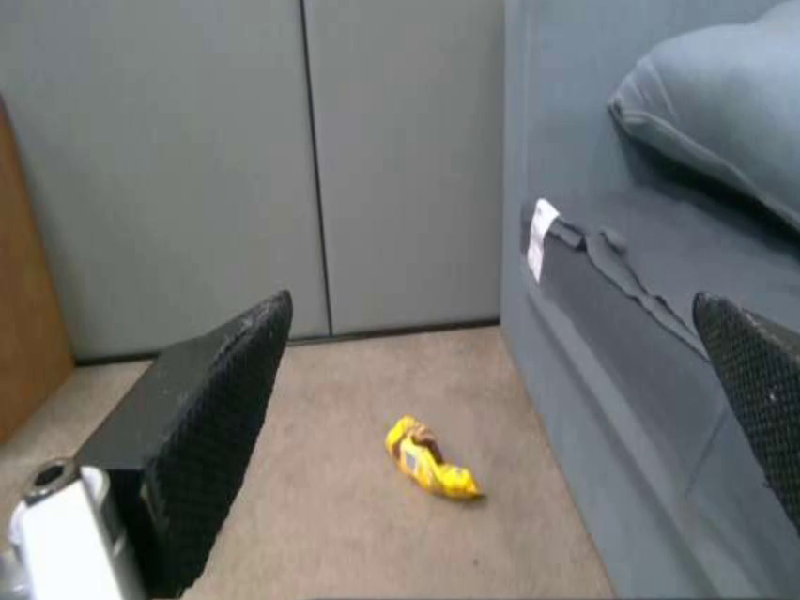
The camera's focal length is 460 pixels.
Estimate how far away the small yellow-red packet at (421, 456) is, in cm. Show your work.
Actual span: about 17.0 cm
Edges: (393, 427), (462, 499)
Span in the image = sqrt((462 - 393)^2 + (499 - 427)^2) = 100 px
Distance from the camera = focal length * actual span / span in the image = 460 * 17.0 / 100 = 78.2 cm
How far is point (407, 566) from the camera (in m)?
0.625
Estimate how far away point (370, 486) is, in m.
0.749
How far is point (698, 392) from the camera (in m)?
0.376
